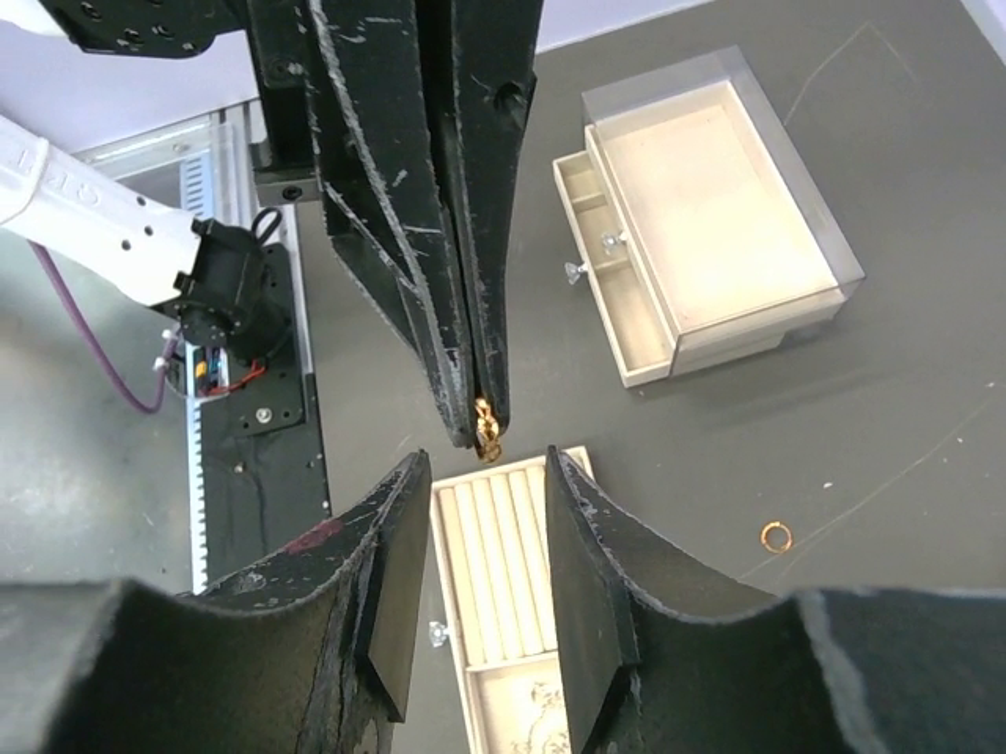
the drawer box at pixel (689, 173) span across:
7.7 inches.
